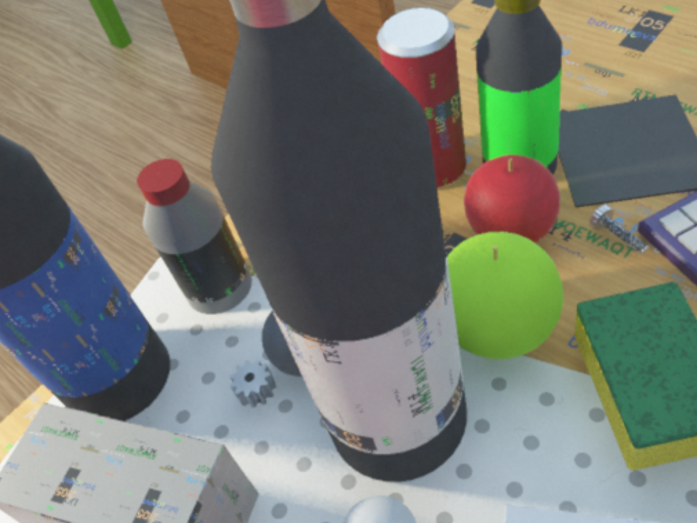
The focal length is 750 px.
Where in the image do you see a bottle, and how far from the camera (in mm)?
[193, 239], 493 mm

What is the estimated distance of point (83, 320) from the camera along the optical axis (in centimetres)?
43.8

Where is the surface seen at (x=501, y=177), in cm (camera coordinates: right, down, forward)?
(10.4, -5.7, 50.3)

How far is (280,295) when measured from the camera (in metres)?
0.318

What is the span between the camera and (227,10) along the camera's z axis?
1.971 metres

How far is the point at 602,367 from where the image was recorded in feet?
1.406

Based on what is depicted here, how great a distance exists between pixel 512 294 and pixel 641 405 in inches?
3.68

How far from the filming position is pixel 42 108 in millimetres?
2395

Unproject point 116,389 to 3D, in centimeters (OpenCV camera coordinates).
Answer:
(-14.8, 8.2, 48.6)

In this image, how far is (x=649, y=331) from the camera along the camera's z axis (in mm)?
436

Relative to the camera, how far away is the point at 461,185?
1.940 feet

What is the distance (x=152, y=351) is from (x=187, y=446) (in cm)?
11.2

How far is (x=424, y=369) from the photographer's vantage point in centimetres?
36.3

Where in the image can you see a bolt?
(606, 222)
